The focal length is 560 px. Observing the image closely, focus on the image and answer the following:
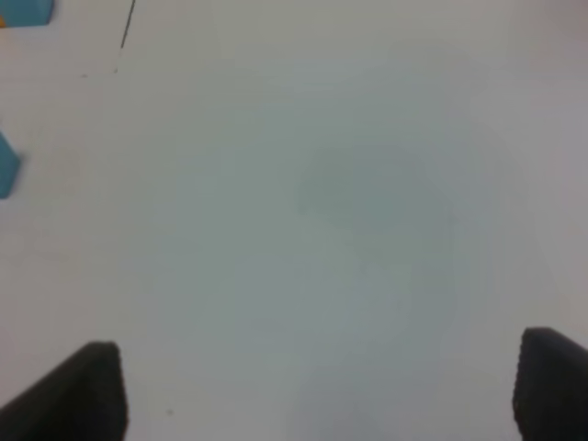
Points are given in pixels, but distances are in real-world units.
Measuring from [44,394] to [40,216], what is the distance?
0.372 metres

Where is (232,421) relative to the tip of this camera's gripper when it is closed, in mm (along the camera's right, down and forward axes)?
(-41, 92, 222)

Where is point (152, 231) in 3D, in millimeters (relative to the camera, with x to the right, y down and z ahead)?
(-108, 8, 422)

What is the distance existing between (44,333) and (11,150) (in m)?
0.161

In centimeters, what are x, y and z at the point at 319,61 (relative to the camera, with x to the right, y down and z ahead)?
(2.2, -15.3, 53.5)

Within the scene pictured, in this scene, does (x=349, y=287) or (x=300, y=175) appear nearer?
(x=349, y=287)

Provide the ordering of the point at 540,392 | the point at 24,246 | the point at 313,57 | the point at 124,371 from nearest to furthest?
the point at 540,392, the point at 124,371, the point at 24,246, the point at 313,57

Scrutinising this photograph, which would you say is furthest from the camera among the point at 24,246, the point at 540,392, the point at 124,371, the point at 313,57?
the point at 313,57

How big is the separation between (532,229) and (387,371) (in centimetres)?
16.2

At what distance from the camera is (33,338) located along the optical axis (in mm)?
373

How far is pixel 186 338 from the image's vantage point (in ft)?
1.224

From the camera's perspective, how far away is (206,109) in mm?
498

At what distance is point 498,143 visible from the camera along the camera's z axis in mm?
472

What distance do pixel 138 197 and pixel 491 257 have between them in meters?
0.272

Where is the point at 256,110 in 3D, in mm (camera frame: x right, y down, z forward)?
(-35, -98, 497)

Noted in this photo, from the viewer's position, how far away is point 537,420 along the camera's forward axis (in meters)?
0.109

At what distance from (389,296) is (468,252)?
0.071 metres

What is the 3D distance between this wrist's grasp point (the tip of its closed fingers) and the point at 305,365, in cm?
25.0

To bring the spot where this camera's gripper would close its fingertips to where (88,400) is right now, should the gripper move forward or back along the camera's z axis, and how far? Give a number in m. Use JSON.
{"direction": "back", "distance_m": 0.019}

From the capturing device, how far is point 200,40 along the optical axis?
21.77 inches

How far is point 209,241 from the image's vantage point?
0.417 m

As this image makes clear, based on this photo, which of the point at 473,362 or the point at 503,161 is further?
the point at 503,161

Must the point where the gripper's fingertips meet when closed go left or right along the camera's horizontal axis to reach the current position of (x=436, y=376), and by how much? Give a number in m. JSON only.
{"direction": "right", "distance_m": 0.087}

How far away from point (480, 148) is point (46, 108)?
0.377 m

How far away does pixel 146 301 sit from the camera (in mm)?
389

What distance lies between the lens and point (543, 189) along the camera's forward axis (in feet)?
1.457
